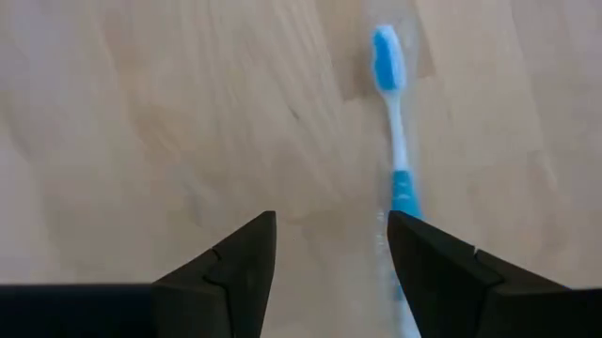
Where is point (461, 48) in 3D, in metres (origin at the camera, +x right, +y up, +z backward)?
(0.078, 0.060, -0.147)

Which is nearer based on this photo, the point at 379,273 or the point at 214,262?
the point at 214,262

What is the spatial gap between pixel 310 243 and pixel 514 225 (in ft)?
0.338

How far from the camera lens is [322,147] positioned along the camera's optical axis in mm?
142

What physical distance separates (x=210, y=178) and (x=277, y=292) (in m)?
0.062

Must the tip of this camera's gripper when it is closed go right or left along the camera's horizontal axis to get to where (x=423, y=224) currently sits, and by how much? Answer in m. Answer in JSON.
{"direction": "right", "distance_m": 0.026}

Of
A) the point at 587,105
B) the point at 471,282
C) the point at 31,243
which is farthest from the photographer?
the point at 587,105

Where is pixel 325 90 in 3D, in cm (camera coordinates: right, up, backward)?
(1.1, 3.7, -14.2)

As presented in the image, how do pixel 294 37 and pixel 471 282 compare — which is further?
pixel 294 37

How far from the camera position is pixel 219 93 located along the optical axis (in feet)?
0.452

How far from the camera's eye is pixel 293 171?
14.1cm

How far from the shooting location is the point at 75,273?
0.440 ft

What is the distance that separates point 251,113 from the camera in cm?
13.9

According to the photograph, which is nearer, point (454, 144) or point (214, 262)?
point (214, 262)

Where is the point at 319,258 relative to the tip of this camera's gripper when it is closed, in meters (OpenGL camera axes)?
(-0.003, -0.024, -0.034)

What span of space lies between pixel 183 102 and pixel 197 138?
17mm

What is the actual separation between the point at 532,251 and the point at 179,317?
17.5 cm

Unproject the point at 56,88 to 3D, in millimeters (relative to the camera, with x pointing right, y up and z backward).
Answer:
(-109, 36, -132)

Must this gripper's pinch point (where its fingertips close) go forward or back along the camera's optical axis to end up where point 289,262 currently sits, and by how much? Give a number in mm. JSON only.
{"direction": "forward", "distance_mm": 32}

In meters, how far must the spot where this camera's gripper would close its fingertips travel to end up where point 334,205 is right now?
0.034

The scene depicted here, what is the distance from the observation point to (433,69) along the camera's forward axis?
146mm

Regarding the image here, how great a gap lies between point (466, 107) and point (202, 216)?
0.137m

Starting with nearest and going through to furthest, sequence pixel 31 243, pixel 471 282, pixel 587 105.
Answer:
pixel 471 282
pixel 31 243
pixel 587 105

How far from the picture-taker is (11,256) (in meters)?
0.132

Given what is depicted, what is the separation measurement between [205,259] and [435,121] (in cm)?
12.5

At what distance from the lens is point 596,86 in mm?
153

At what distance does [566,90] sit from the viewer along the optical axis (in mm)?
151
